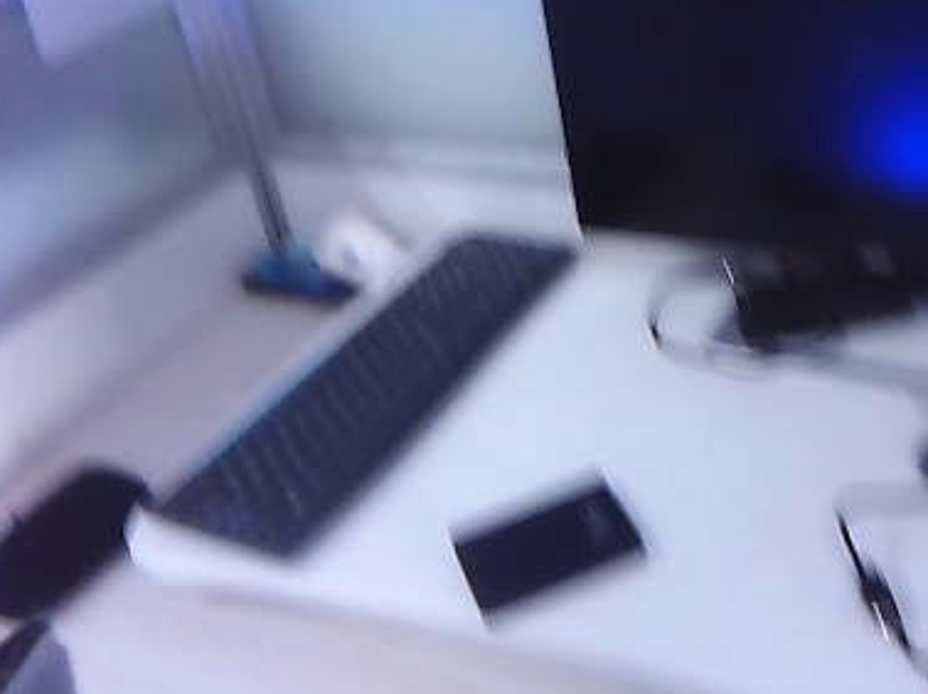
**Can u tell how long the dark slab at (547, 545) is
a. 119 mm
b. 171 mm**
a

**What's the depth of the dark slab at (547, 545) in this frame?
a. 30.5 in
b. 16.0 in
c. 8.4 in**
a

